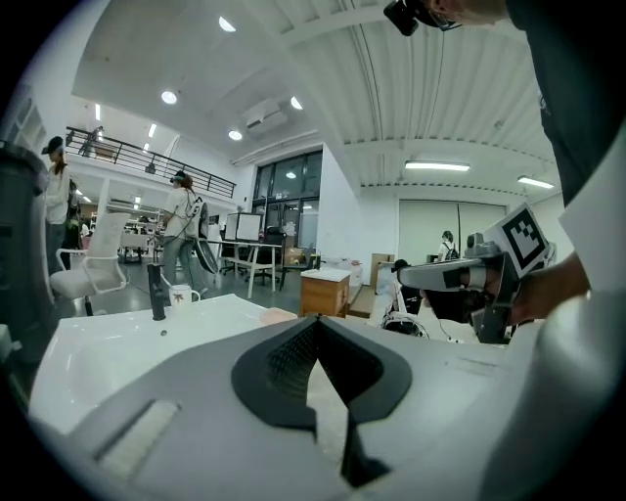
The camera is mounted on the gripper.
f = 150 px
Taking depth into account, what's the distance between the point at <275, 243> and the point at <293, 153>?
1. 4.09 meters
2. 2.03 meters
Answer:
1.
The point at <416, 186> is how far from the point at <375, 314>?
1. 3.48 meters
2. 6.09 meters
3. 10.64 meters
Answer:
1.
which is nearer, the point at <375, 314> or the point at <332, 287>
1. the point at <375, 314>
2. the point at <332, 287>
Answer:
2.
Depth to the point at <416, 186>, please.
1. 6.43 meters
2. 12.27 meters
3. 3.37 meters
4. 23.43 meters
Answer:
3.
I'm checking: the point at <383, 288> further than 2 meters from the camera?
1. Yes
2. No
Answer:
1.
